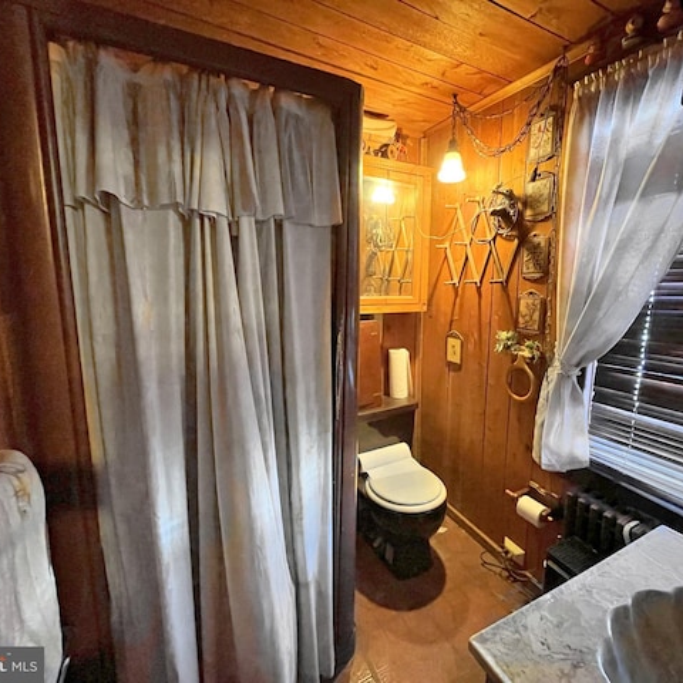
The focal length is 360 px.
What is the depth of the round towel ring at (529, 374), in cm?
171.8
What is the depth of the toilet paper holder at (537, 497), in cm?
167.7
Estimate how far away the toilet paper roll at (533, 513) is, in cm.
166.0
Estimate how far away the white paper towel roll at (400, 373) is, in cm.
237.5
